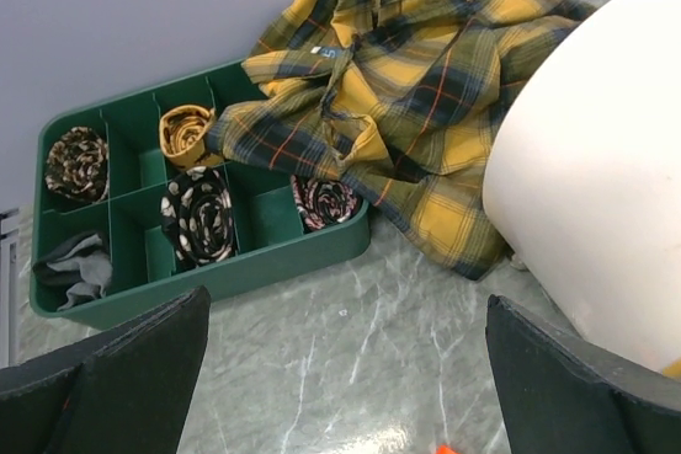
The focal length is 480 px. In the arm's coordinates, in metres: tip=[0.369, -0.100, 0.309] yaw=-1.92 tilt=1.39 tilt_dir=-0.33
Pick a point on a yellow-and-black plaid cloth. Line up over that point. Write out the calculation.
Yellow-and-black plaid cloth: at (389, 76)
Where the gripper would land: (400, 436)
Error right in the picture: about 0.002 m
Error up in the picture: about 0.309 m
Picture right, in the arm's axes = (cos(yaw), sin(yaw)) = (cos(-1.92), sin(-1.92)) = (-0.342, -0.940)
Picture up, in the arm's axes = (-sin(yaw), cos(yaw)) = (0.940, -0.342)
Move = error right * picture right + error up * picture up = 0.002 * (-0.342, -0.940) + 0.309 * (0.940, -0.342) = (0.290, -0.108) m
Goal = tip + move = (0.369, -0.100) + (0.290, -0.108) = (0.659, -0.208) m
Distance to move = sqrt(0.290^2 + (-0.108)^2) = 0.309 m
Already lined up (within 0.02 m)? 0.309 >= 0.02, so no
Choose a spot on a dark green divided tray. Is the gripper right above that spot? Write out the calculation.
Dark green divided tray: at (277, 250)
Where the gripper would land: (400, 436)
Error right in the picture: about -0.095 m
Error up in the picture: about 0.137 m
Picture right, in the arm's axes = (cos(yaw), sin(yaw)) = (cos(-1.92), sin(-1.92)) = (-0.342, -0.940)
Picture up, in the arm's axes = (-sin(yaw), cos(yaw)) = (0.940, -0.342)
Move = error right * picture right + error up * picture up = -0.095 * (-0.342, -0.940) + 0.137 * (0.940, -0.342) = (0.161, 0.042) m
Goal = tip + move = (0.369, -0.100) + (0.161, 0.042) = (0.530, -0.058) m
Distance to move = sqrt(0.161^2 + 0.042^2) = 0.166 m
Lined up (within 0.02 m)? 0.166 >= 0.02, so no
